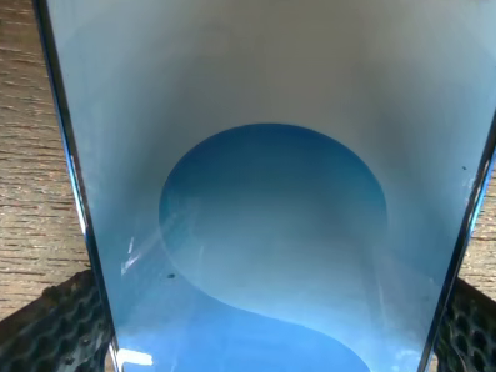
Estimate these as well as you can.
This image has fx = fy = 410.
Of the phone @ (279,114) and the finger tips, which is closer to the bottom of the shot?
the finger tips
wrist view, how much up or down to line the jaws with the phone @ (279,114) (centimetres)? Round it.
5 centimetres up
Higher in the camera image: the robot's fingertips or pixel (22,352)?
the robot's fingertips
